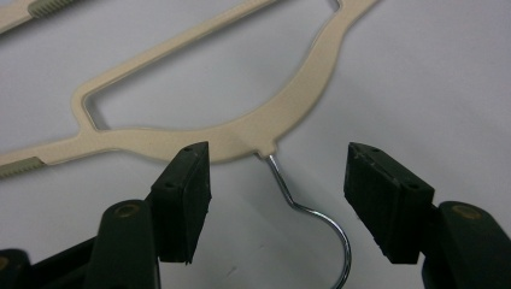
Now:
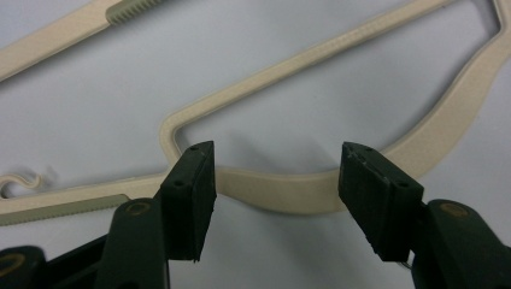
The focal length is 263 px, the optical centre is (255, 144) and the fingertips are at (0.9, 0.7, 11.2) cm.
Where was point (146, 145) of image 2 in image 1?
[58, 112]
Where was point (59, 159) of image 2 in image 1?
out of view
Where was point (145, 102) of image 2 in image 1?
[59, 77]
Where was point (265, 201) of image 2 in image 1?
[164, 155]
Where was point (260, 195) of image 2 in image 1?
[159, 150]
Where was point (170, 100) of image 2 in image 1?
[81, 73]
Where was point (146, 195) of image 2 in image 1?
[57, 157]
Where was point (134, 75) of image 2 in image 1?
[51, 56]
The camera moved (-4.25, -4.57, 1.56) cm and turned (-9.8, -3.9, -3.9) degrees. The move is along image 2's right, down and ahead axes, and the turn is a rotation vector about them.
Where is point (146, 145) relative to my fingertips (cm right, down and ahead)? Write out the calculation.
Same point in image 1: (58, 112)
Lens distortion: small
Corrected for the turn = (58, 112) rotated by (9.8, 3.9, 3.9) degrees = (82, 55)
Parallax in y = 55 - 145 = -90 px
Pixels from centre = 55 - 144 = -89 px
Depth = (focal length * move down - pixels from centre * move ahead) / parallax = (263 * (-4.57) - (-89) * 1.56) / (-90) = (-1201.91 - (-138.84)) / (-90) = -1063.07 / (-90) = 11.8 cm
Right of the camera = (x - centre x) * depth / focal length = (146 - 255) * 11.8 / 263 = -4.9 cm
Down from the camera = (y - centre y) * depth / focal length = (145 - 144) * 11.8 / 263 = 0.0 cm
Offset = (right, down, depth) - fingertips = (-4.9, 0.0, 11.8) - (0.9, 0.7, 11.2) = (-5.8, -0.7, 0.6) cm
Between the fingers? no
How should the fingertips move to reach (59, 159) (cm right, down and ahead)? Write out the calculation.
Same point in image 1: out of view, so can't triangulate
Estimated depth ~ 12.6 cm
Right of the camera = (x - centre x) * depth / focal length = (59 - 255) * 12.6 / 263 = -9.4 cm
Down from the camera = (y - centre y) * depth / focal length = (159 - 144) * 12.6 / 263 = 0.7 cm
Offset = (right, down, depth) - fingertips = (-9.4, 0.7, 12.6) - (0.9, 0.7, 11.2) = (-10.3, 0.0, 1.4) cm
Between the fingers? no
